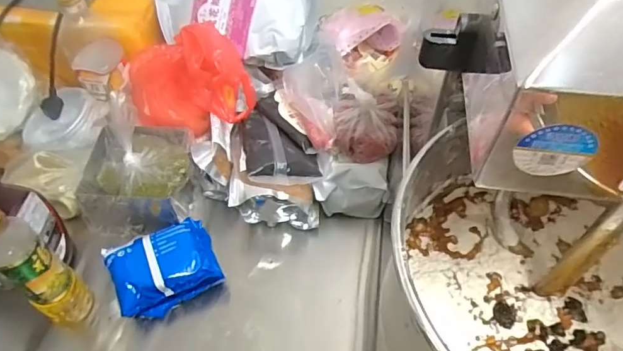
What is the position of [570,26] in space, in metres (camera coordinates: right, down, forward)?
(0.117, -0.067, 0.214)

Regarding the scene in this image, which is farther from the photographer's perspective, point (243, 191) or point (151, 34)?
point (151, 34)

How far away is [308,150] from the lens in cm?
68.9

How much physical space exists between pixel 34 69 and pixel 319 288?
57.6cm

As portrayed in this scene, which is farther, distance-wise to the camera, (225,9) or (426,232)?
(225,9)

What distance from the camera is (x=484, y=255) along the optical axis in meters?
0.449

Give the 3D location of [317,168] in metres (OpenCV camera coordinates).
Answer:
(0.009, -0.010, 0.690)

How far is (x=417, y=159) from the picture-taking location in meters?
0.378

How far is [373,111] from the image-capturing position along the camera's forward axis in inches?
27.67

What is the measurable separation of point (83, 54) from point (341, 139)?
1.333ft

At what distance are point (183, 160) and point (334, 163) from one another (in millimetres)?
214

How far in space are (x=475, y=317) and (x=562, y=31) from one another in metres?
0.279

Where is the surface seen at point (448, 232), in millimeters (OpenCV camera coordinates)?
(136, 57, 465)

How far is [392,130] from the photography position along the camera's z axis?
0.695m

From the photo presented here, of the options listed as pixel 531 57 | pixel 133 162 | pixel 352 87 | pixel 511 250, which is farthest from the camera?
pixel 352 87

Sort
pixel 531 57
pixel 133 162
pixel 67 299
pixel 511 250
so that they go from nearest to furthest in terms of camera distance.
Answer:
pixel 531 57
pixel 511 250
pixel 67 299
pixel 133 162

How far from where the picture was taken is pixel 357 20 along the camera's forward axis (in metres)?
0.781

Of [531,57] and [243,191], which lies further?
[243,191]

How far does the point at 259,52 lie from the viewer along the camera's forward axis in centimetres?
73.1

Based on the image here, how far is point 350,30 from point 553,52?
1.925 feet

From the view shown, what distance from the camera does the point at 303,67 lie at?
732 mm

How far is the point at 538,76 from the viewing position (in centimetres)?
21.5

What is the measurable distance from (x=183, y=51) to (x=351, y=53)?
285mm
